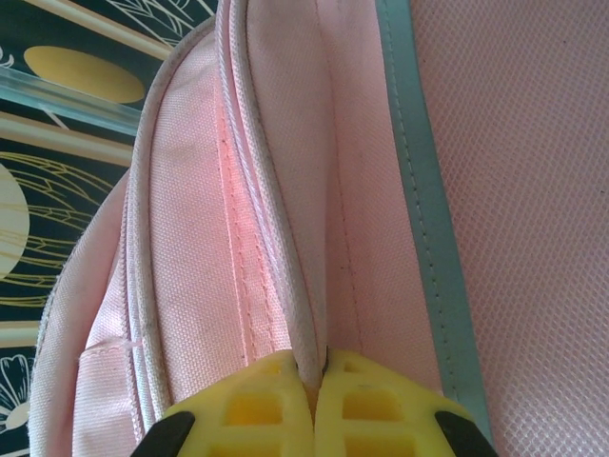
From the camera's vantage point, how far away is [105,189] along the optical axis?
0.73m

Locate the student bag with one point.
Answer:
[266,238]

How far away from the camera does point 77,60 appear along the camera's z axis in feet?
1.89

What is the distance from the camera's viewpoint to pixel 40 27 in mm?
504

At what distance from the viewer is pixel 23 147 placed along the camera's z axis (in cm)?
64.7

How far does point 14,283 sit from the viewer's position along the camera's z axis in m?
0.63

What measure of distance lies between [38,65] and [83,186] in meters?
0.21

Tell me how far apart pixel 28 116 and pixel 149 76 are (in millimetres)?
239

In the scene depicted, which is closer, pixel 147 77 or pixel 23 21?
pixel 23 21

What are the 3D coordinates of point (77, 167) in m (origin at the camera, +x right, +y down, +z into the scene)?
(-0.425, -0.123, 0.699)

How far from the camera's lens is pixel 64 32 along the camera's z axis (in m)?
0.51

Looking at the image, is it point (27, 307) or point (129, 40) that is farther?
point (27, 307)

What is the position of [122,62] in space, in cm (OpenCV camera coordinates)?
(-28.0, -26.2, 57.4)

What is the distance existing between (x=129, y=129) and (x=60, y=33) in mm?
240

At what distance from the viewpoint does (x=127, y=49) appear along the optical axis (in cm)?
54.3

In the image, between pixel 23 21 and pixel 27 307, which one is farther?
pixel 27 307

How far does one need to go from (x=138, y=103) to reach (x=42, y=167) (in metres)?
0.20

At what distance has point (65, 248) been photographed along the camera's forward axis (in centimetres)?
68.1
